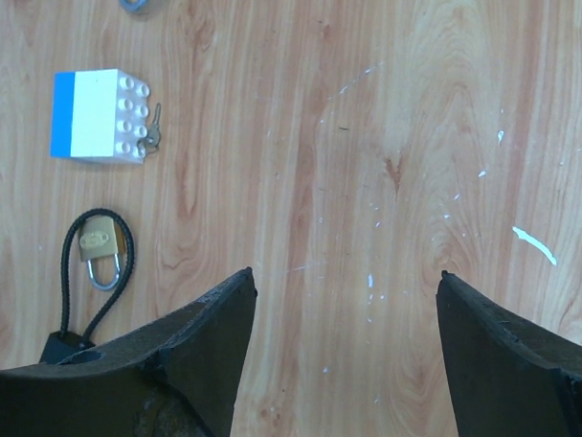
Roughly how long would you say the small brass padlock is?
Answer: 6 cm
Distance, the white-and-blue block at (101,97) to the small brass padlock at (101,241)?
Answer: 11 cm
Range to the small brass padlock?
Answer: 32 cm
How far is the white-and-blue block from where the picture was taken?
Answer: 30 cm
